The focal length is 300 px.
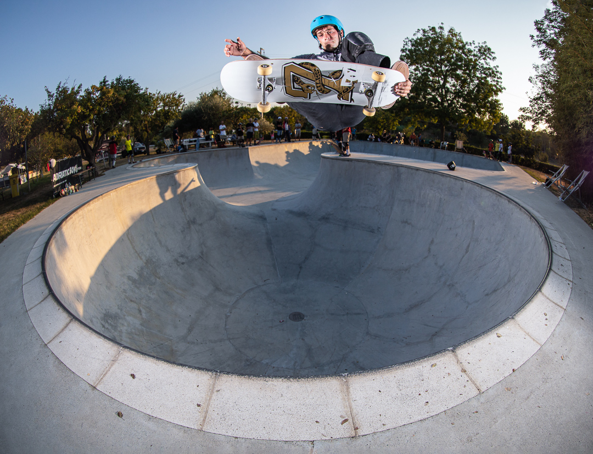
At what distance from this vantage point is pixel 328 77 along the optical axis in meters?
5.25

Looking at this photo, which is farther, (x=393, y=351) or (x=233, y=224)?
(x=233, y=224)

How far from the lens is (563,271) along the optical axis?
472 centimetres

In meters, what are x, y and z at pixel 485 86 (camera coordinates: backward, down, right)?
(-30.80, -14.17, 19.05)

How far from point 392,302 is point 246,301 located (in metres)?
3.72

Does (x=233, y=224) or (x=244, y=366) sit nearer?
(x=244, y=366)

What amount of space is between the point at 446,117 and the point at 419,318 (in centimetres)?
3191

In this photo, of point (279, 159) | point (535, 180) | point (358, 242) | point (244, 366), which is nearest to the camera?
point (244, 366)

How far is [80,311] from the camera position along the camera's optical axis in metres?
4.74

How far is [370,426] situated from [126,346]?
8.94 ft

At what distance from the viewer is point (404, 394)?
299 cm

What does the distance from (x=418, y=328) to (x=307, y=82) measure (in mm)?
5344

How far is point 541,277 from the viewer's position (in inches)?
187

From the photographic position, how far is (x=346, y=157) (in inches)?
482

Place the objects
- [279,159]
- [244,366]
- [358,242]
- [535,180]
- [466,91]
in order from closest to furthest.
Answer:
[244,366] → [358,242] → [535,180] → [279,159] → [466,91]

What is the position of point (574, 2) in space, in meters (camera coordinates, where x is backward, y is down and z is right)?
(-9.68, -7.14, 8.81)

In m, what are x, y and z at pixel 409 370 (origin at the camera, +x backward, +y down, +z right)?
(-3.21, 1.51, 1.19)

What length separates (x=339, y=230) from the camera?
35.0ft

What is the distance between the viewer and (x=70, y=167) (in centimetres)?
995

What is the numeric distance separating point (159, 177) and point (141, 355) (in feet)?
23.1

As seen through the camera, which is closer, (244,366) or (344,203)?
(244,366)

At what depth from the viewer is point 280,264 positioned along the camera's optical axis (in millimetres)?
9664

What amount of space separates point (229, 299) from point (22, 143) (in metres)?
15.5
